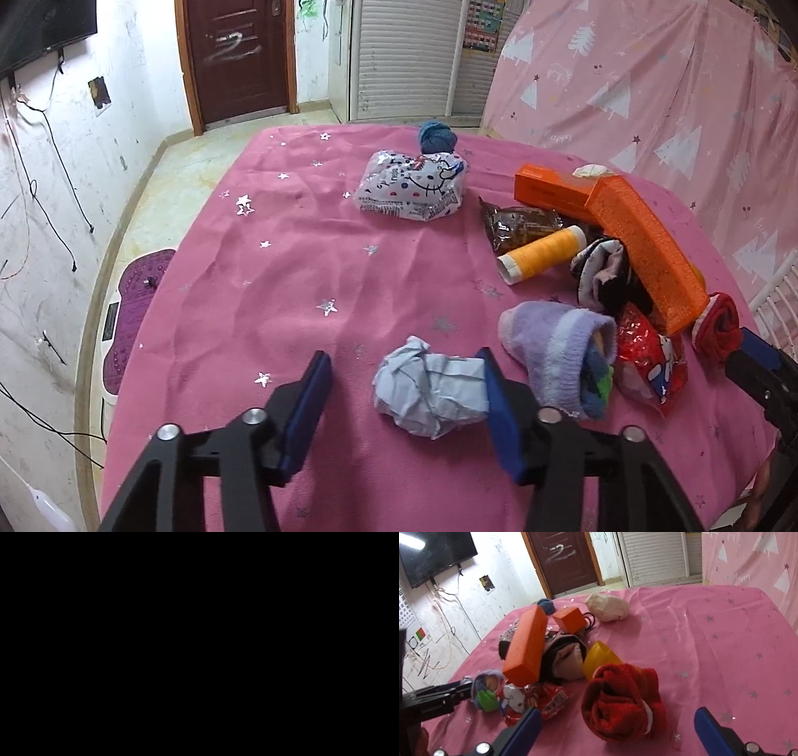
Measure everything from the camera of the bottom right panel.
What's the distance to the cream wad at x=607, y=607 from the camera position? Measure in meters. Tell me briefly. The camera is 0.225 m from the cream wad at x=607, y=607.
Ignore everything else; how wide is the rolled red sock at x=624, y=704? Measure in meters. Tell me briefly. 0.057 m
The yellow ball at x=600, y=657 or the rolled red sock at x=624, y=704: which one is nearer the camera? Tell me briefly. That would be the rolled red sock.
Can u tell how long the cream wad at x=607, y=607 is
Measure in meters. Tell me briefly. I'd put the cream wad at x=607, y=607 at 0.056 m.
